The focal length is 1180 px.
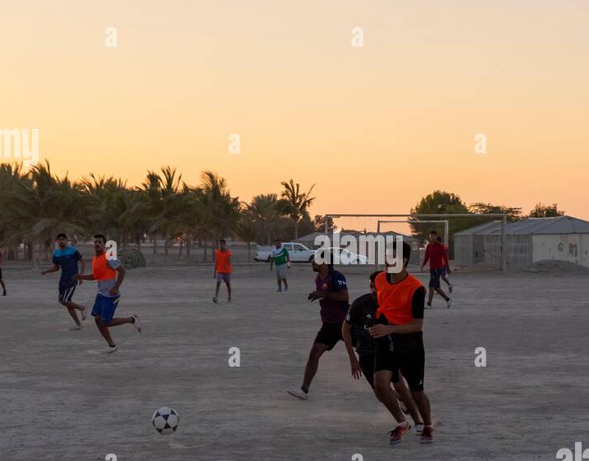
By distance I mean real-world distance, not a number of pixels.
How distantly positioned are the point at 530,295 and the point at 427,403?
91.0 feet

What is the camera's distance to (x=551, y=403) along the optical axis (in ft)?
39.7

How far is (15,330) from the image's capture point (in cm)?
2271

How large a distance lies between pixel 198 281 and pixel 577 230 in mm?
24721

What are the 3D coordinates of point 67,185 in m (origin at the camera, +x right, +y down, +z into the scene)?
(-13.68, -2.67, 72.63)

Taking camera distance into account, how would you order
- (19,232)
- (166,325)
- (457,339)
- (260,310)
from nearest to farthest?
(457,339)
(166,325)
(260,310)
(19,232)

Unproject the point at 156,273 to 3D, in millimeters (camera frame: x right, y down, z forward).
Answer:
(-6679, 2096, 57725)

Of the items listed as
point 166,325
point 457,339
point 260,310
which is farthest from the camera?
point 260,310

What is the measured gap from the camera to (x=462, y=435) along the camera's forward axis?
33.4 feet

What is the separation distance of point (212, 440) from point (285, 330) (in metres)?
12.5

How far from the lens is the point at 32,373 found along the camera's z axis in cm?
1519

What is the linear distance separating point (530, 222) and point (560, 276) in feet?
53.8

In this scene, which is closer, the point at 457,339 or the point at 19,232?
the point at 457,339

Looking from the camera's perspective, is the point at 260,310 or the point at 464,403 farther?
the point at 260,310

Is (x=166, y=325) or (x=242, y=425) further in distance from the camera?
(x=166, y=325)

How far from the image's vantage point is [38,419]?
37.0ft

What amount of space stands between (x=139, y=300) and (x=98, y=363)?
59.8 feet

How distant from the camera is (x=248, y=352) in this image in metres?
18.1

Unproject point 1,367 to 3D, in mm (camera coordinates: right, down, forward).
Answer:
(-3900, 1834, 15928)

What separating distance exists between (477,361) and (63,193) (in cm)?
5809

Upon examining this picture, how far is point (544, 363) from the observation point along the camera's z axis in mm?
16110

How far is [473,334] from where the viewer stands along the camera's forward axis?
21521 millimetres

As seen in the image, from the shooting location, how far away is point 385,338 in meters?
9.93
